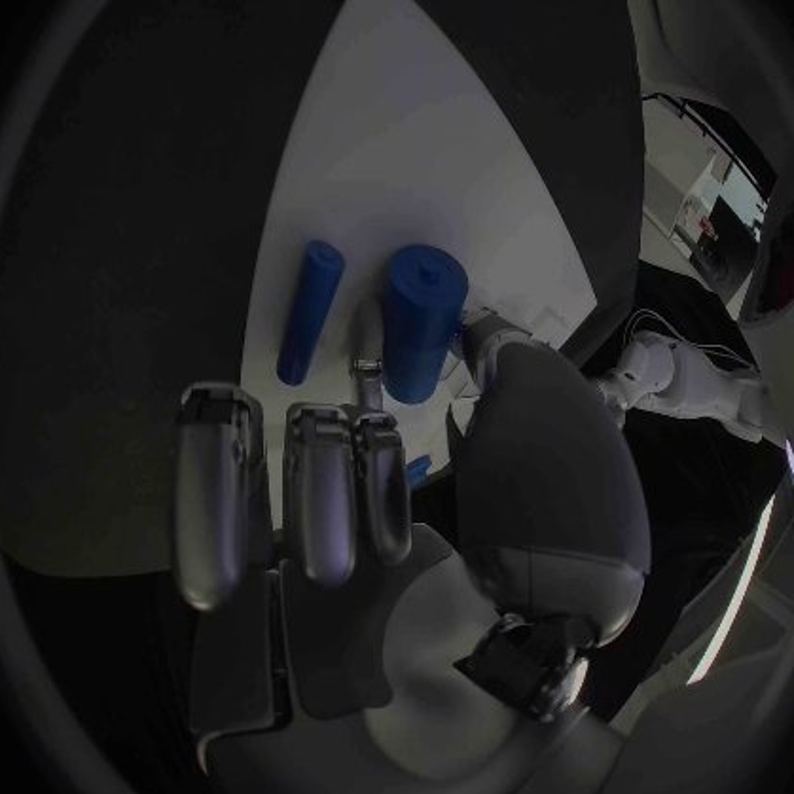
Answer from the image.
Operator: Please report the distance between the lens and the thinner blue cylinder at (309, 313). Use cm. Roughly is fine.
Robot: 8
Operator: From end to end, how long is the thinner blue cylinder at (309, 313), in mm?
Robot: 48
